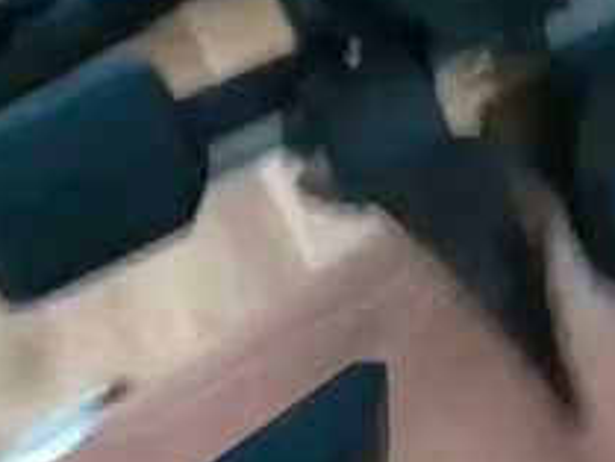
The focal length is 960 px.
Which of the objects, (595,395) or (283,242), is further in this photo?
(283,242)

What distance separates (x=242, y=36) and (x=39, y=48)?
0.325 feet

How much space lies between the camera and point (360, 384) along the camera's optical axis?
9.6 cm

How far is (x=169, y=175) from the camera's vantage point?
157mm

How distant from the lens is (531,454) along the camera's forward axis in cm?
23.0

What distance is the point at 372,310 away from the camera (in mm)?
283

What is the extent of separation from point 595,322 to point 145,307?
159mm

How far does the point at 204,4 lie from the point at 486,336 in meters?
0.237

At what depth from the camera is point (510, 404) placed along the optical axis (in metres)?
0.241

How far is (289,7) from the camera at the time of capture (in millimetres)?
179

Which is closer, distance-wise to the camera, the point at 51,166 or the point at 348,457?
the point at 348,457

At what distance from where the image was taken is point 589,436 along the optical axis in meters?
0.224

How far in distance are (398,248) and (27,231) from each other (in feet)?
0.505

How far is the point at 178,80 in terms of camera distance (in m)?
0.406

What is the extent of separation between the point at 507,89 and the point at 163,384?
16.6 cm

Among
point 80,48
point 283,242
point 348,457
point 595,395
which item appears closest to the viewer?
point 348,457

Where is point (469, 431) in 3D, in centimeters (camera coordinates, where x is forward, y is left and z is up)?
(24.3, -4.2, -5.2)

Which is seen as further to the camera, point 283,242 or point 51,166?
point 283,242

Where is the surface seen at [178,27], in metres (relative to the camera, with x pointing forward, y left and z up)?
(0.432, 0.055, 0.089)

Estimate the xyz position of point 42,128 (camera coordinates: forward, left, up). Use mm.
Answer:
(157, 40, 16)

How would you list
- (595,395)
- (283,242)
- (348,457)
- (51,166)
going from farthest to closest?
(283,242)
(595,395)
(51,166)
(348,457)

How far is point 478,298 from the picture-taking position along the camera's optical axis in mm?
193
